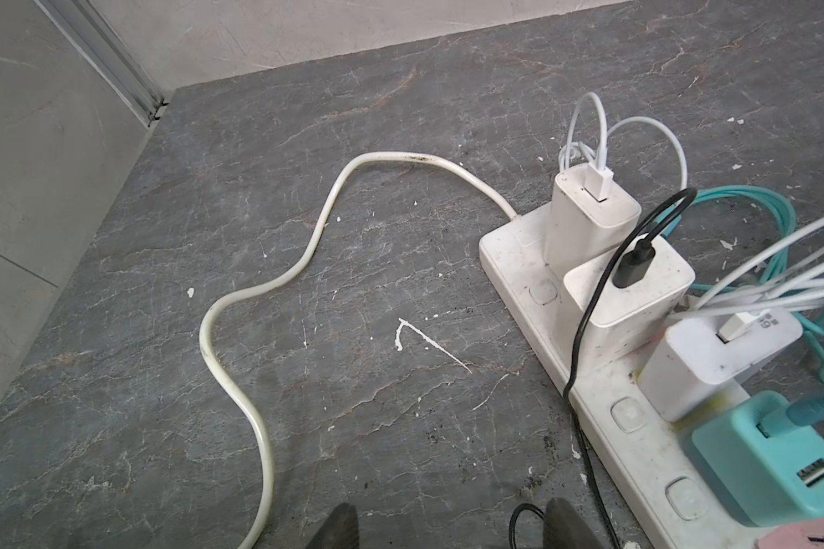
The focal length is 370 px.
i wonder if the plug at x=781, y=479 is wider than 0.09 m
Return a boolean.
false
